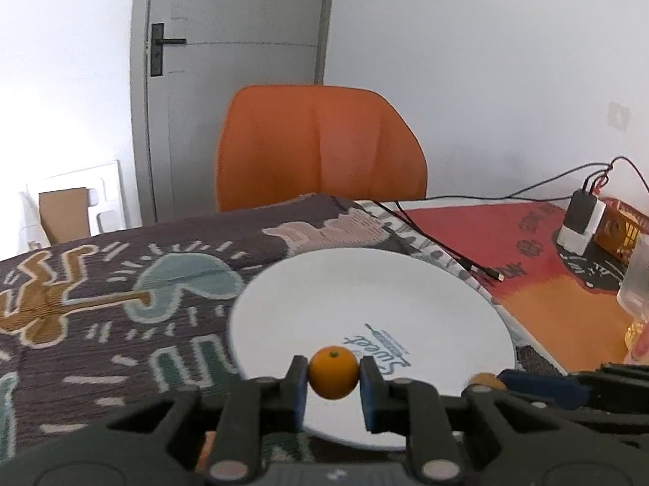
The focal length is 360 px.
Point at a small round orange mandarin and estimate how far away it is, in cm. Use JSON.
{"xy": [333, 370], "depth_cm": 13.0}
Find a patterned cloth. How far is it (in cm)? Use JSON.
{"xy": [62, 335], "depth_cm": 24.5}
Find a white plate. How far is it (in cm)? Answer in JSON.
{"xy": [394, 308], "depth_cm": 31.4}
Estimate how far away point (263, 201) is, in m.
0.679
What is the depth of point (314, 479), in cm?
5.7
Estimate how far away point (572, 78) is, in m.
0.602
